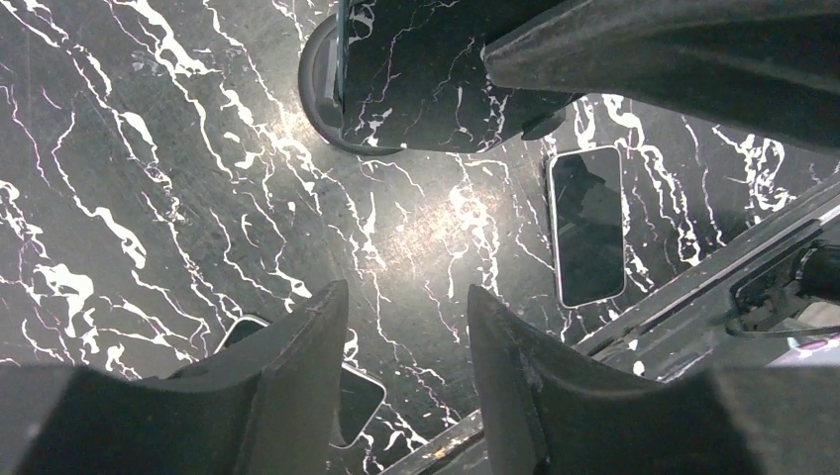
1. left or right of the gripper, the phone seen at (584, 170)? Tell me briefly.
Looks like right.
2. Along the approach vector, what's the offset from the TCP to the phone seen at (584, 170)? Tell me briefly.
21.9 cm along the approach axis.
